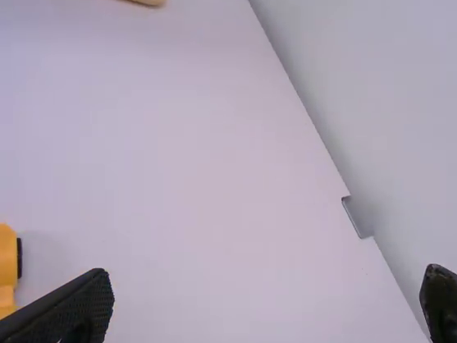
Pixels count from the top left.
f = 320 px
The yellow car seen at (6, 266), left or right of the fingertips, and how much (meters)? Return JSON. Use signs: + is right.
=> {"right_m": -0.153}
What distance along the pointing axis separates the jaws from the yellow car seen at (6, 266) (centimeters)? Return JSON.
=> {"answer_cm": 7.3}
